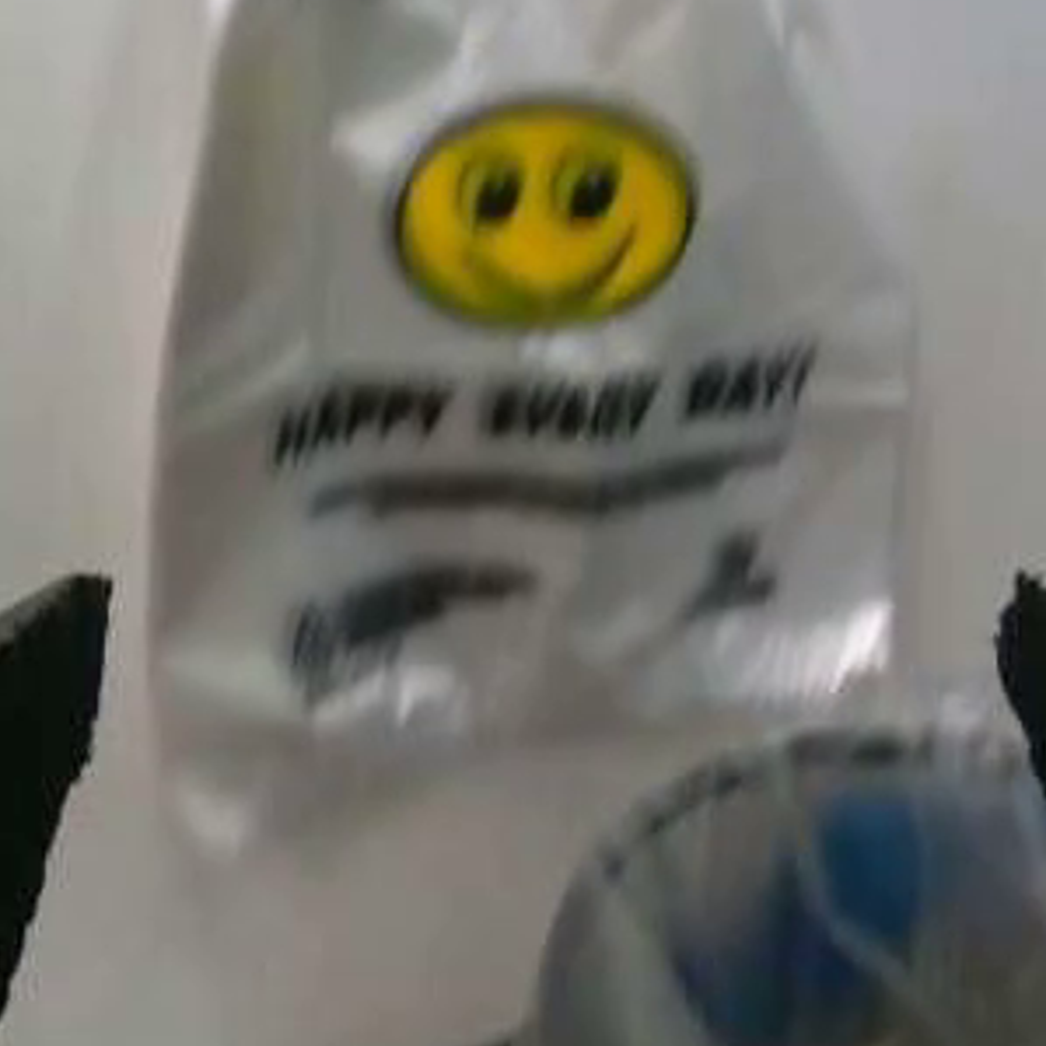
### Camera distance of the yellow smiley?
0.418 metres

### Whats the length of the yellow smiley
0.108 metres

### How far is the bag at pixel (536,400) from me, looking through this camera?
0.433 metres

